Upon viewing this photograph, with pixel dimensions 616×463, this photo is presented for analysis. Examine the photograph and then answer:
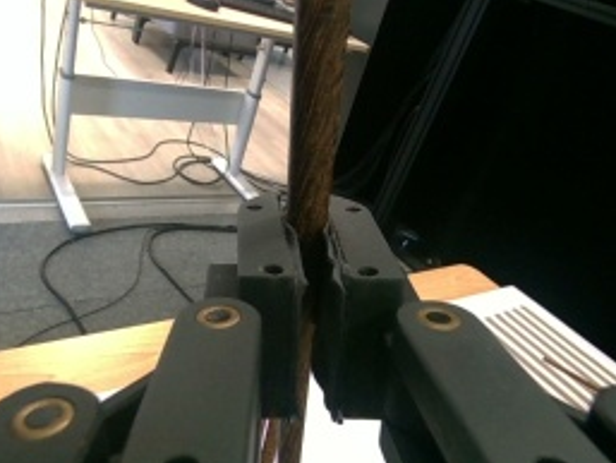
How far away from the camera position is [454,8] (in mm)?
1659

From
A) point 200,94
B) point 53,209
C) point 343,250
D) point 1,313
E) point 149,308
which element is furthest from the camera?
point 200,94

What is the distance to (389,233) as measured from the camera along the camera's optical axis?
76.60 inches

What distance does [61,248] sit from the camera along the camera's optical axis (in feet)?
5.001

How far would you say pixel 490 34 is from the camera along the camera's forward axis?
1598 millimetres

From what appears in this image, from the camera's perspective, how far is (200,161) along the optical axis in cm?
235.6

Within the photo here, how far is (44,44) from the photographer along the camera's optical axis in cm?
271.2

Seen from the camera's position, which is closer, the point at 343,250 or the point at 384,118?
the point at 343,250

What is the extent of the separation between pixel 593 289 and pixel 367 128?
92.4 centimetres

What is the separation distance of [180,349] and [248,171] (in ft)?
8.029

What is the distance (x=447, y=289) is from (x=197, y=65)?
10.261ft

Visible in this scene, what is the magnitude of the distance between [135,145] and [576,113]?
171.6 cm

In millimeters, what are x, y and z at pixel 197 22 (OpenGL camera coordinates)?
(-304, 571, -1417)

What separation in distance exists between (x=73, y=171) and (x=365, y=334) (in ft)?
6.814

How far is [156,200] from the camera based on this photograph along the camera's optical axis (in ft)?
6.400

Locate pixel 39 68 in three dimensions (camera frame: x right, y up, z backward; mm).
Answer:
(-1428, 868, -2669)

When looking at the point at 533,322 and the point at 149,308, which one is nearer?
the point at 533,322

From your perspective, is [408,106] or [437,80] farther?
[408,106]

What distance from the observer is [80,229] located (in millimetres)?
1598

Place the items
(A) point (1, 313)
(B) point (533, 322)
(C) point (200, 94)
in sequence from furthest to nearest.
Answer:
1. (C) point (200, 94)
2. (A) point (1, 313)
3. (B) point (533, 322)

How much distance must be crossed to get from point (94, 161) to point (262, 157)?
0.900 metres

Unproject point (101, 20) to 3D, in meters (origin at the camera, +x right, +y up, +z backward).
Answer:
(-1.506, 1.539, -3.709)

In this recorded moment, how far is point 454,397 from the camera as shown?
6.2cm
